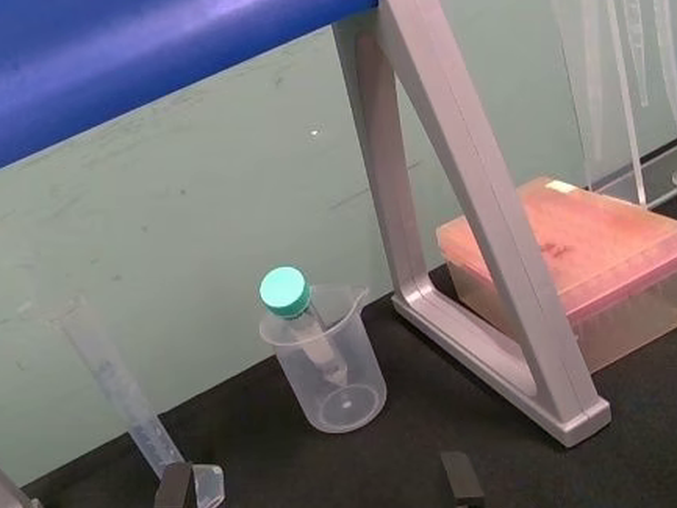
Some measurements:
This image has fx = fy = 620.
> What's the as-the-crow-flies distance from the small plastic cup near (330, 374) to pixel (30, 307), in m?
approximately 0.460 metres
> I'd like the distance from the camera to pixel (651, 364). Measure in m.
approximately 0.303 metres
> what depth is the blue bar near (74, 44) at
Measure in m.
approximately 0.234 metres
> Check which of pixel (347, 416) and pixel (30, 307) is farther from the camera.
pixel (30, 307)
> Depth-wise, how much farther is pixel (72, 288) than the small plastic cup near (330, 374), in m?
approximately 0.325 metres
